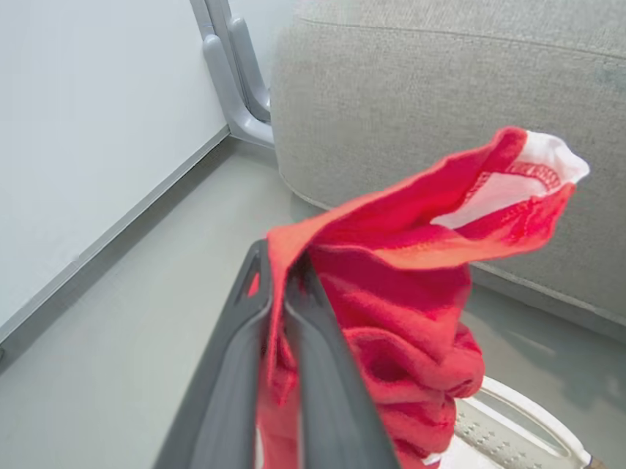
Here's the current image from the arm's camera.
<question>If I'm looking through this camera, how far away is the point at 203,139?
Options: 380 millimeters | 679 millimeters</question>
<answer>679 millimeters</answer>
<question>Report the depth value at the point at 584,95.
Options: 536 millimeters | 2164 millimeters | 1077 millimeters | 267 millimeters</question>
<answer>267 millimeters</answer>
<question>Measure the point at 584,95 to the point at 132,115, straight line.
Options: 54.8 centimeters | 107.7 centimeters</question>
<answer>54.8 centimeters</answer>
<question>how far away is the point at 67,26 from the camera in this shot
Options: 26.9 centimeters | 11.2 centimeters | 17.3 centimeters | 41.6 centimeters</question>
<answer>41.6 centimeters</answer>
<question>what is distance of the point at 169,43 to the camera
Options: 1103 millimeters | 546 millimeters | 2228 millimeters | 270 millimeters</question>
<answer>546 millimeters</answer>
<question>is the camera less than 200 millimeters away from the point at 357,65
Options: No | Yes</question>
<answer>No</answer>
